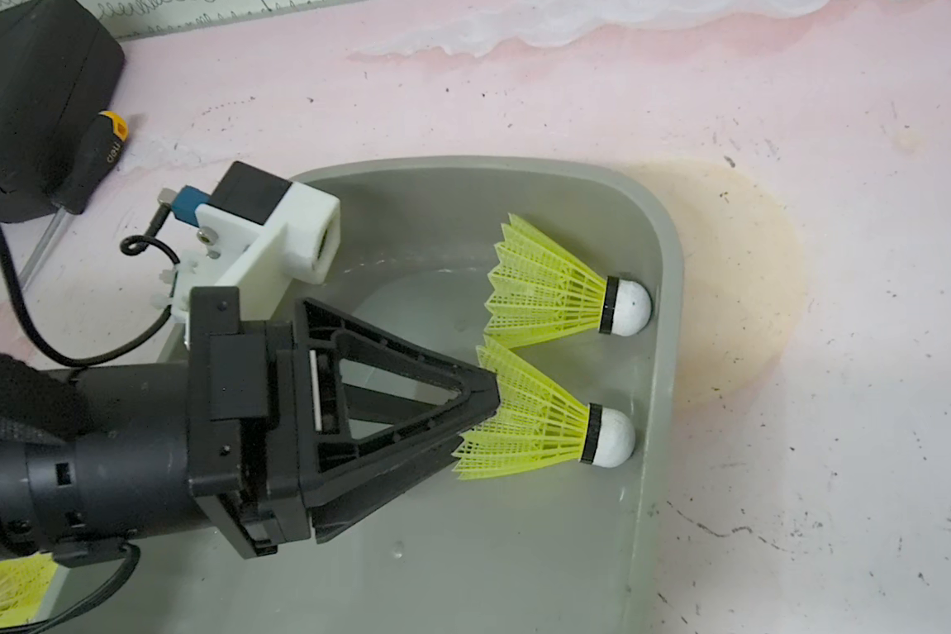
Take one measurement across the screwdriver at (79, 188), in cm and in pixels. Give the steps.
Physical span ≈ 12.8 cm
Edges: (43, 262), (116, 114)
Span in the image = sqrt((116 - 43)^2 + (262 - 114)^2) = 165 px
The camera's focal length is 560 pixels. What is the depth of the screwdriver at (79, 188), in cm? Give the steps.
Depth = focal length * physical span / span in the image = 560 * 12.8 / 165 = 43.4 cm
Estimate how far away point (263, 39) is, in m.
0.489
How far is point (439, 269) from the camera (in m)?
0.334
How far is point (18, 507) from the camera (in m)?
0.161
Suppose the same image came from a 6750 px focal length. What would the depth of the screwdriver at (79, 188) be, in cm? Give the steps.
Depth = focal length * physical span / span in the image = 6750 * 12.8 / 165 = 523.6 cm
